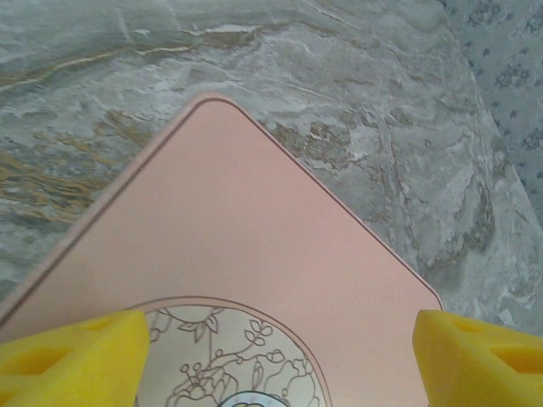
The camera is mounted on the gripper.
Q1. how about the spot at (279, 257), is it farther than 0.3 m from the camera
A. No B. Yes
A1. A

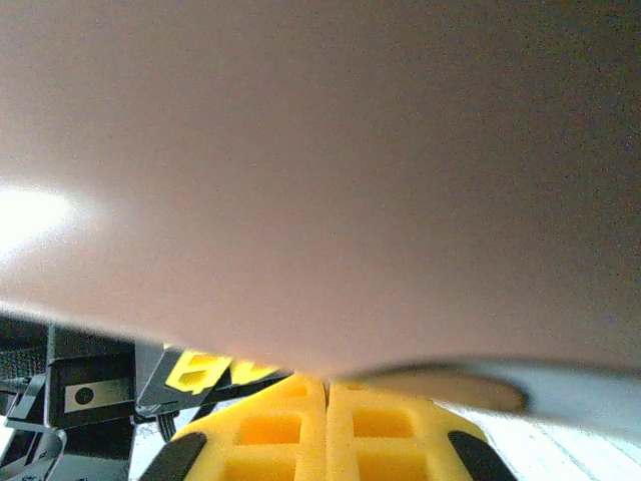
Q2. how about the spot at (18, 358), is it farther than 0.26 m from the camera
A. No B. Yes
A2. A

